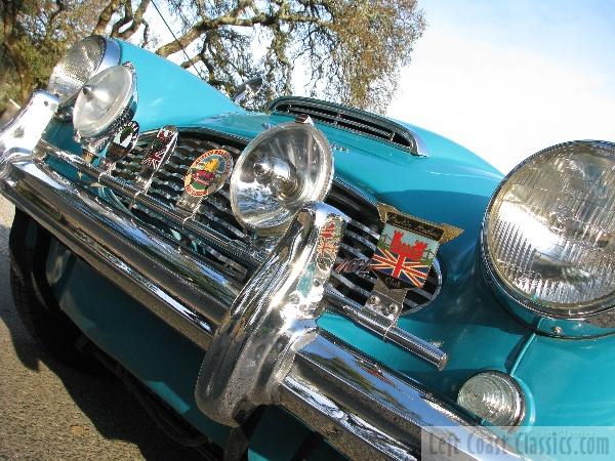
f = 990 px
[request] Which is nearer to us in this shot, the circular club badge at column 208, row 173 or the car badge at column 404, row 257?
[reply] car badge
[request] The circular club badge at column 208, row 173, the round driving lamp at column 280, row 176: bigger?
[reply] round driving lamp
